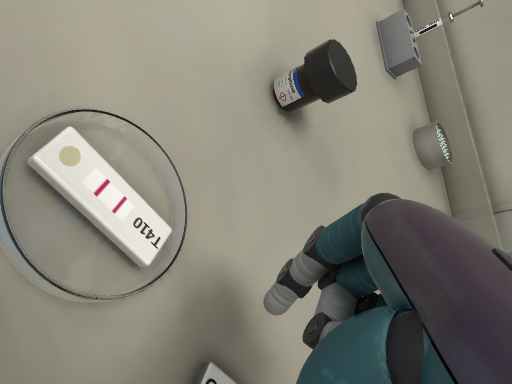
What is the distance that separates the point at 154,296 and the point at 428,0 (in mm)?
839

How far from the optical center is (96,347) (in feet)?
0.560

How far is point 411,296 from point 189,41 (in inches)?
9.23

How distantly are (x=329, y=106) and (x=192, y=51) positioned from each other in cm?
19.0

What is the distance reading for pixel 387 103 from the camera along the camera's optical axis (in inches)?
22.53

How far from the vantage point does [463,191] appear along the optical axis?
676mm

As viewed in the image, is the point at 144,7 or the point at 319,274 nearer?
the point at 319,274

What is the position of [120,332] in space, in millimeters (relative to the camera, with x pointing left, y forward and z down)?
(62, 181, 64)

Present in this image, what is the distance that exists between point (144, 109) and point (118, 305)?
0.108 meters

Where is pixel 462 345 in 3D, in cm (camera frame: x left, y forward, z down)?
(-4.0, 7.6, 3.0)

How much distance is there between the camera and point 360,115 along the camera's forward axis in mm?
479

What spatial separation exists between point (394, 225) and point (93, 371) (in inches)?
5.41

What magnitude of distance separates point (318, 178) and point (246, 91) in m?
0.105

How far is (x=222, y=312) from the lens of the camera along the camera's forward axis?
0.230 metres

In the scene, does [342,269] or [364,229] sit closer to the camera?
[364,229]

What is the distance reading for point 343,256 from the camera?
0.535 ft

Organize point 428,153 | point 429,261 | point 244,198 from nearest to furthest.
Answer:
point 429,261 < point 244,198 < point 428,153

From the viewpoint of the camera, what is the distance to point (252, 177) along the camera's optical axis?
0.936 ft

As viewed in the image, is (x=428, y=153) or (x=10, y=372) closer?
(x=10, y=372)

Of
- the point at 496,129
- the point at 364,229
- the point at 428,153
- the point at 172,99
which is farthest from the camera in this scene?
the point at 496,129

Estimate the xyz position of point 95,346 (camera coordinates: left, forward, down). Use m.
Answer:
(0.069, 0.171, 0.067)

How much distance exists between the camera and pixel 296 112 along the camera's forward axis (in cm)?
36.0

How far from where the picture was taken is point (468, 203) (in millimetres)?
667
